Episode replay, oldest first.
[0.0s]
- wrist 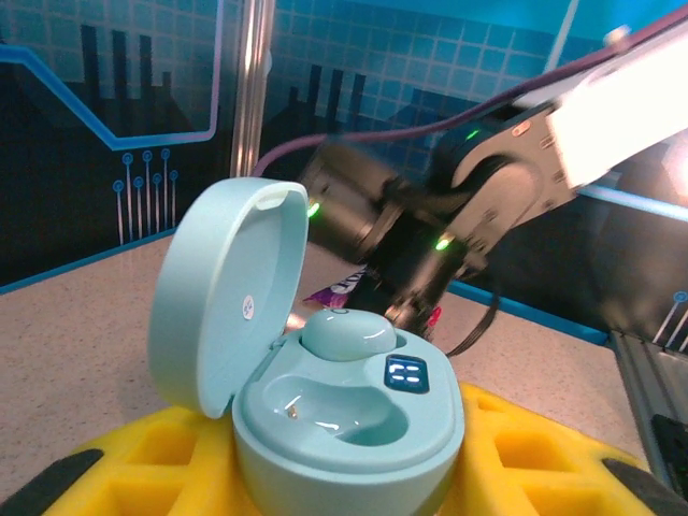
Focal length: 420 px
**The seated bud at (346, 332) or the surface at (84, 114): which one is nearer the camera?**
seated bud at (346, 332)

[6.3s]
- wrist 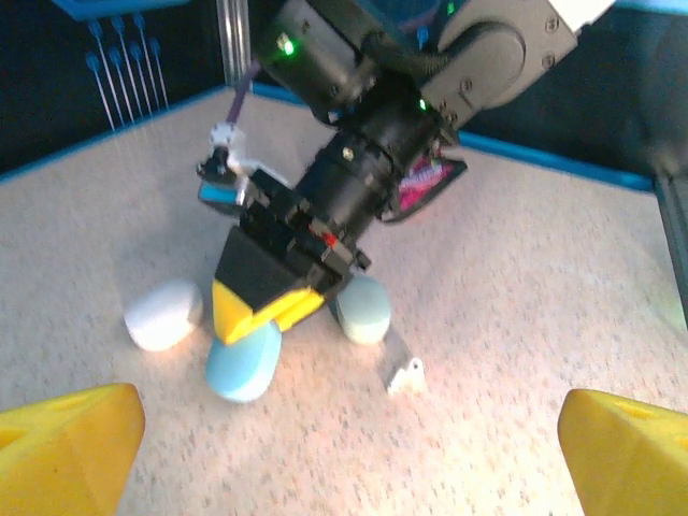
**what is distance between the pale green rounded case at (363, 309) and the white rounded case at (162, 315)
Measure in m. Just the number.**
0.149

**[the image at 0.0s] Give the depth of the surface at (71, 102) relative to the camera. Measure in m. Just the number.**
0.520

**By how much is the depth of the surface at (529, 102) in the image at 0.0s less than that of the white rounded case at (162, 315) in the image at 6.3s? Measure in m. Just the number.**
0.049

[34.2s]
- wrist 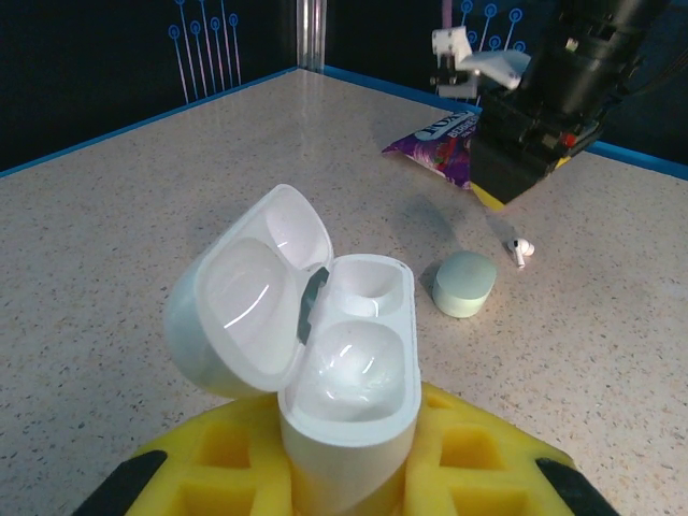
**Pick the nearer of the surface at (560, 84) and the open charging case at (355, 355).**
open charging case at (355, 355)

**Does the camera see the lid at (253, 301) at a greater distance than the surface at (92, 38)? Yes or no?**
no

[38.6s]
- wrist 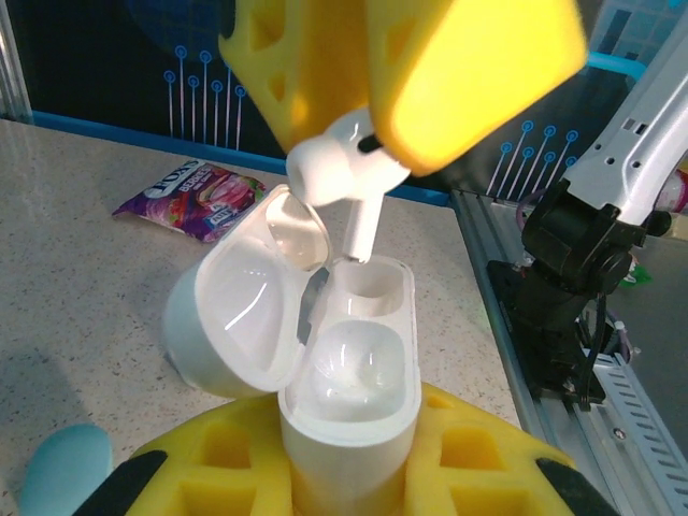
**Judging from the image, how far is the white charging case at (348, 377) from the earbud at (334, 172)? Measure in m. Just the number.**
0.034

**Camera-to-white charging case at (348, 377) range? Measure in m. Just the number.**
0.068

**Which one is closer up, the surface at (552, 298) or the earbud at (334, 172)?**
earbud at (334, 172)

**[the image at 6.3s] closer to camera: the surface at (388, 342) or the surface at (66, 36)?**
surface at (388, 342)

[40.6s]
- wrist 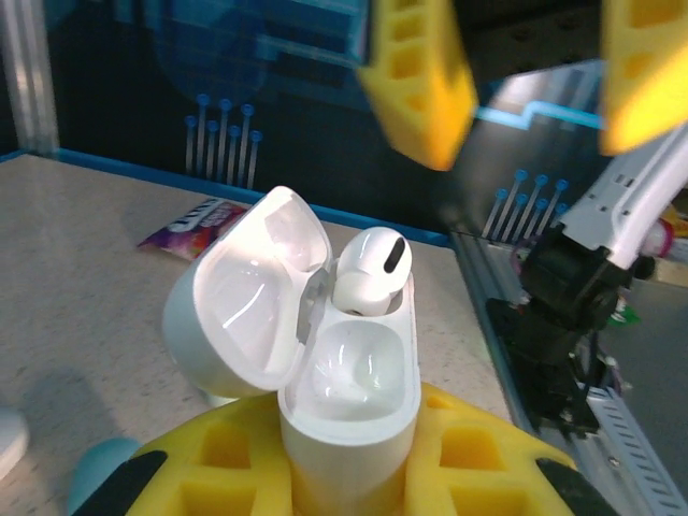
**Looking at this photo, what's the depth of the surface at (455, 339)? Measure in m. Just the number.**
0.480

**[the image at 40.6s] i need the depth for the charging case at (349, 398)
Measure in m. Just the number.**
0.064

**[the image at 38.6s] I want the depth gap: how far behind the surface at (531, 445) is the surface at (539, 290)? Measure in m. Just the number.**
0.347

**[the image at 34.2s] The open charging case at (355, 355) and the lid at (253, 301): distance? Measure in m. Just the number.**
0.019

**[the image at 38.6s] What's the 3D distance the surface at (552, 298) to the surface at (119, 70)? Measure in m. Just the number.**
0.679

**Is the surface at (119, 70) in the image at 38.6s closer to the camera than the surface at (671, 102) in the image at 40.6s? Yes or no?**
no

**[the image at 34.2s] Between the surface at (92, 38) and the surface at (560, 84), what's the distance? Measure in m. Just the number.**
0.498

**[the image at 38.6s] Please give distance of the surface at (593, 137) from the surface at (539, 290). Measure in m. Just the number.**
0.372

